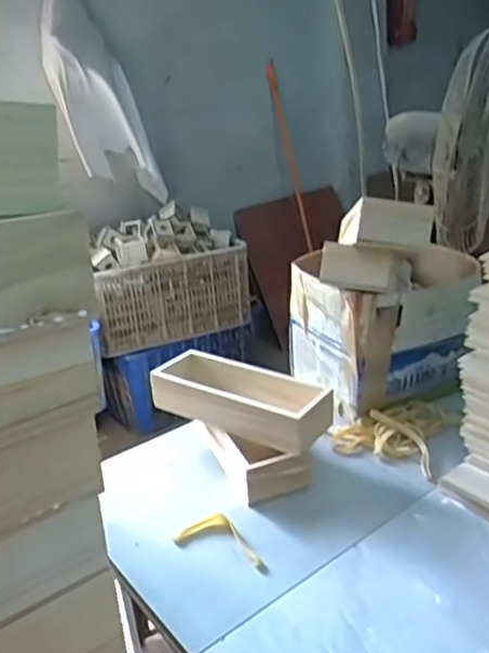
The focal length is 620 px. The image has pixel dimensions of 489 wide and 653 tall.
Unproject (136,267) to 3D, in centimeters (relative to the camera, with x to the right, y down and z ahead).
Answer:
(-36.6, -20.1, 210.1)

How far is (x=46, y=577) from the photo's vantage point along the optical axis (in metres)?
0.396

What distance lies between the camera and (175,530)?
32.86 inches

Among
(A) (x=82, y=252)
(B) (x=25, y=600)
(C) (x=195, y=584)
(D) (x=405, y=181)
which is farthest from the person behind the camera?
(D) (x=405, y=181)

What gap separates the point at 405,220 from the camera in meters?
0.844

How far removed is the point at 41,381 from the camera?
0.352 meters

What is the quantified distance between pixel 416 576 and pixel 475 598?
0.069m

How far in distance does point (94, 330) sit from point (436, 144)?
3.839ft

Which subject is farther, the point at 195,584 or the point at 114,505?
the point at 114,505

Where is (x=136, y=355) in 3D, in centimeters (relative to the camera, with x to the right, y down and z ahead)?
(-38.5, 10.4, 221.2)

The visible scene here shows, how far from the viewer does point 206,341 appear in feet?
7.596

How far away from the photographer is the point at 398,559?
76.1 centimetres

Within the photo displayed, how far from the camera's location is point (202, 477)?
94.8 centimetres

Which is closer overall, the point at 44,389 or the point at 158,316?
the point at 44,389

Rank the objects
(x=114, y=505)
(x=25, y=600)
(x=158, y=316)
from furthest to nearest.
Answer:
(x=158, y=316) → (x=114, y=505) → (x=25, y=600)

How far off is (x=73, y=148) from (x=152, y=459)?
1592mm

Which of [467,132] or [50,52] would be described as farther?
[50,52]

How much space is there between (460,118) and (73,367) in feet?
4.369

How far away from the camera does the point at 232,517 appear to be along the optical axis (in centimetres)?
84.4

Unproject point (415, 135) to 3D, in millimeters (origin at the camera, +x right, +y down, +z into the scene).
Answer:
(445, -498, 1607)

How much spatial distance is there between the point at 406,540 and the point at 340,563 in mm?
94

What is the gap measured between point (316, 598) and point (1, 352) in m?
0.538

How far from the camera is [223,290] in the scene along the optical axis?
226.0 centimetres
